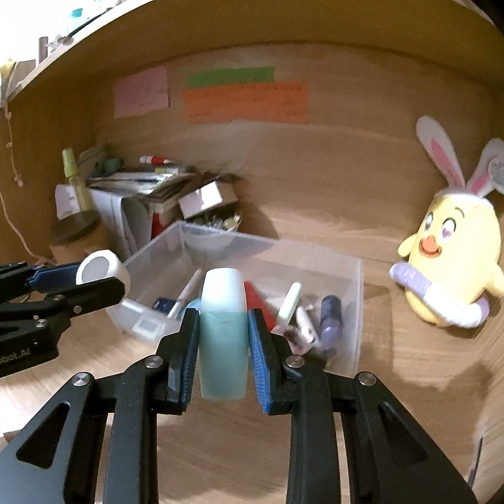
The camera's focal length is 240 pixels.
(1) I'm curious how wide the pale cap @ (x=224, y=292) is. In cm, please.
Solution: 2.2 centimetres.
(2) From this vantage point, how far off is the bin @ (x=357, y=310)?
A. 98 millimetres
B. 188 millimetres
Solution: B
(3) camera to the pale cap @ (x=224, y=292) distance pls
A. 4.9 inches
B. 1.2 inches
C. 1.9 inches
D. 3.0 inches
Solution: A
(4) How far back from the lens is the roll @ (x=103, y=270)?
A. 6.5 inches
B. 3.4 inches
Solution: A
